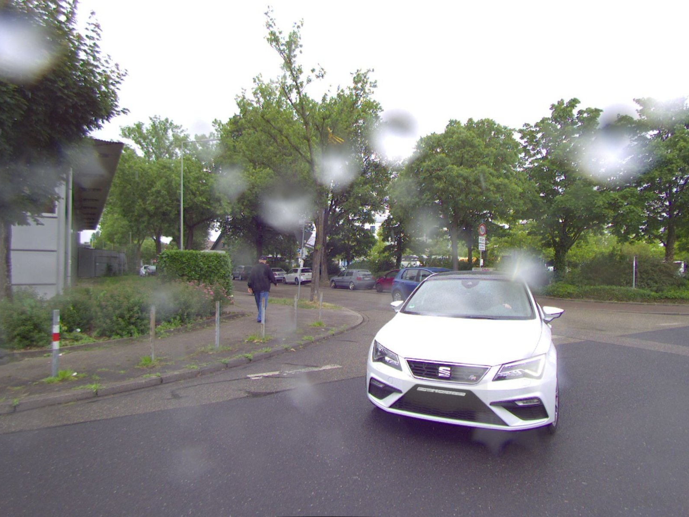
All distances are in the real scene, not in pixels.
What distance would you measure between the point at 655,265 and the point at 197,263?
2084 cm

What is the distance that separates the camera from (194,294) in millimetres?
10172

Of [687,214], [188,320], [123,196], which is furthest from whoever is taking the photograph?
[123,196]

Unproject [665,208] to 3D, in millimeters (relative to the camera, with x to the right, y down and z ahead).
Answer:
(17524, -2623, 23915)

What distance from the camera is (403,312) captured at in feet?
16.4

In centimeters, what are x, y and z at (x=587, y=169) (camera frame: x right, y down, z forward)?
(1208, -424, 2166)

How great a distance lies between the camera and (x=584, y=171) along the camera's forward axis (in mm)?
22095

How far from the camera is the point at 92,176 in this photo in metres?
18.0

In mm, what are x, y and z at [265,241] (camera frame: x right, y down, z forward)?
(-9119, -1837, 48082)

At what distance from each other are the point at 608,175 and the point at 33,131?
2614 cm

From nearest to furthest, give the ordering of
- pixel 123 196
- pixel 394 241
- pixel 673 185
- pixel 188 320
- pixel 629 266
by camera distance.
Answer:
pixel 188 320 < pixel 629 266 < pixel 673 185 < pixel 123 196 < pixel 394 241

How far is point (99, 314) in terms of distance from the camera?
26.0 ft

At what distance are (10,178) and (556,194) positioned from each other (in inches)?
842

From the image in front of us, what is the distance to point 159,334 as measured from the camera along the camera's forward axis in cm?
850

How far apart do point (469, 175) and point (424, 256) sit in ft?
45.7

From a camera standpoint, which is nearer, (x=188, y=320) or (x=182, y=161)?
(x=188, y=320)

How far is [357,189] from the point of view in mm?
28737

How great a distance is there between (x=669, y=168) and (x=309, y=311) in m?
18.6

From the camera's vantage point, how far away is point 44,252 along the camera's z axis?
12.8 meters

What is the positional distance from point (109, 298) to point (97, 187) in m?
14.9

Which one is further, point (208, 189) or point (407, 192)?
point (208, 189)

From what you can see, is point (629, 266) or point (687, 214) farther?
point (687, 214)

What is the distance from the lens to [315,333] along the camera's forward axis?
9.19 meters
